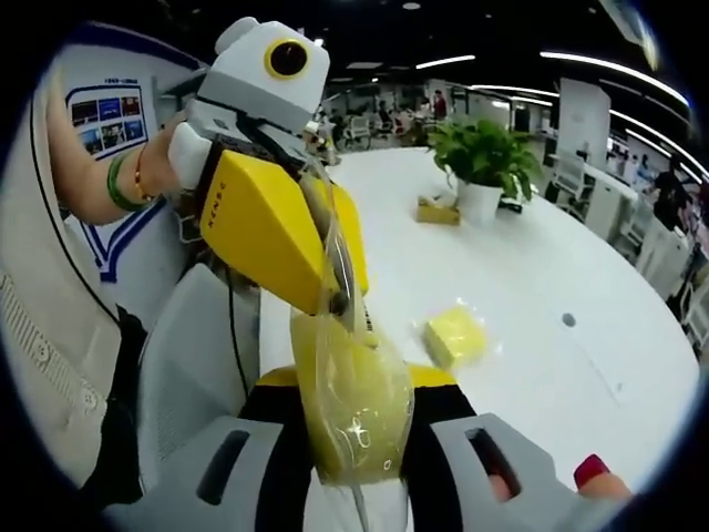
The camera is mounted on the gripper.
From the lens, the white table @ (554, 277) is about 0.439 m away.
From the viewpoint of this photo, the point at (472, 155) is 0.536 m away.
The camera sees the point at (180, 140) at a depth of 0.063 m.
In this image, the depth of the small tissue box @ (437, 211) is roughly 0.648 m.
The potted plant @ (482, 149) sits 0.512 m from the camera.
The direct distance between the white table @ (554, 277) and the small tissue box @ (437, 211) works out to 0.389 m.
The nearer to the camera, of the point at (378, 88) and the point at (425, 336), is the point at (425, 336).
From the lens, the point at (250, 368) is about 0.348 m away.
